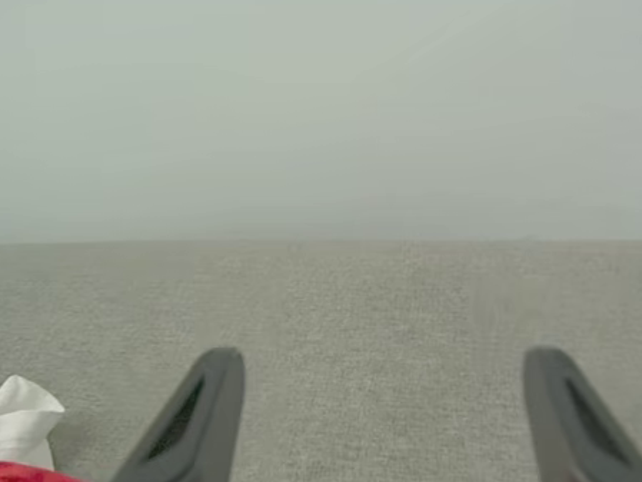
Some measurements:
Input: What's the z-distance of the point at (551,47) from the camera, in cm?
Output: Roughly 57.7 cm.
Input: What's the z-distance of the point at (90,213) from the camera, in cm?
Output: Roughly 75.6 cm.
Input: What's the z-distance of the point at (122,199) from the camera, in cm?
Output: Roughly 73.8 cm.
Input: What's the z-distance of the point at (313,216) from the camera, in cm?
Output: Roughly 69.6 cm.
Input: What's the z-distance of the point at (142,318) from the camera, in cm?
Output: Roughly 42.5 cm.
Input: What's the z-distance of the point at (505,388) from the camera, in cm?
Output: Roughly 32.2 cm.
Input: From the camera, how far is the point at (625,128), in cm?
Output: Roughly 59.0 cm.
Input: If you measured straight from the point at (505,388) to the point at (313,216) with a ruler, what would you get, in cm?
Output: Roughly 39.7 cm.
